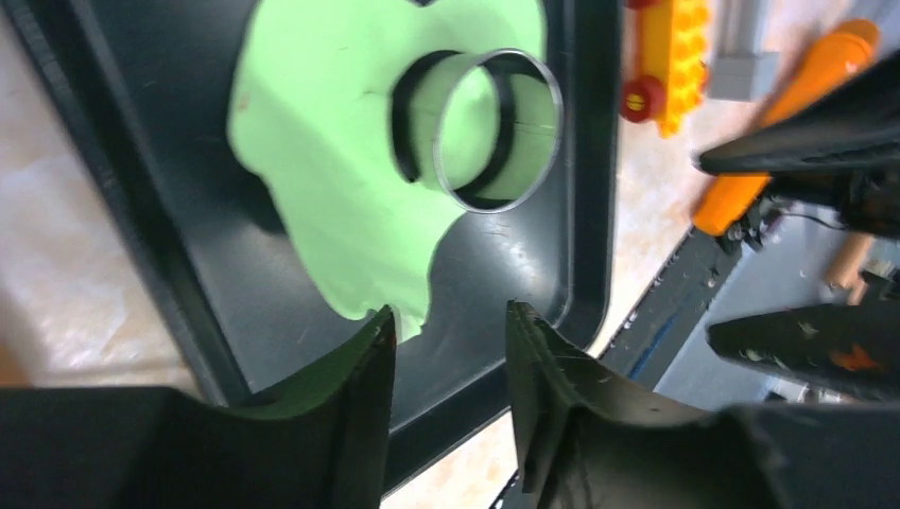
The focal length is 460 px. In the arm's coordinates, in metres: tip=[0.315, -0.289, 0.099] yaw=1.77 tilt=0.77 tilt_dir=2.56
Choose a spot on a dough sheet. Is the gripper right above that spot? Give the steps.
Dough sheet: pixel (319, 159)
Where the gripper would land: (359, 245)
Offset right in the image ≈ -0.015 m
Offset up in the image ≈ 0.041 m
Image right, in the arm's axes = (cos(yaw), sin(yaw)) = (cos(1.77), sin(1.77)) = (-0.198, 0.980)
Image up, in the arm's axes = (-sin(yaw), cos(yaw)) = (-0.980, -0.198)
Move = offset right × image right + offset up × image up = -0.015 × (-0.198, 0.980) + 0.041 × (-0.980, -0.198) = (-0.037, -0.023) m
Target = tip + move = (0.315, -0.289) + (-0.037, -0.023) = (0.278, -0.312) m
Length of the move = √((-0.037)² + (-0.023)²) = 0.044 m
Lined up (within 0.02 m)? 0.044 ≥ 0.02, so no
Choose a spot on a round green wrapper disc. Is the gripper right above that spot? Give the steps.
Round green wrapper disc: pixel (469, 133)
Where the gripper would land: (359, 245)
Offset right in the image ≈ 0.062 m
Offset up in the image ≈ 0.048 m
Image right, in the arm's axes = (cos(yaw), sin(yaw)) = (cos(1.77), sin(1.77)) = (-0.198, 0.980)
Image up, in the arm's axes = (-sin(yaw), cos(yaw)) = (-0.980, -0.198)
Move = offset right × image right + offset up × image up = 0.062 × (-0.198, 0.980) + 0.048 × (-0.980, -0.198) = (-0.059, 0.051) m
Target = tip + move = (0.315, -0.289) + (-0.059, 0.051) = (0.256, -0.238) m
Length of the move = √((-0.059)² + 0.051²) = 0.078 m
Lined up (within 0.02 m)? 0.078 ≥ 0.02, so no
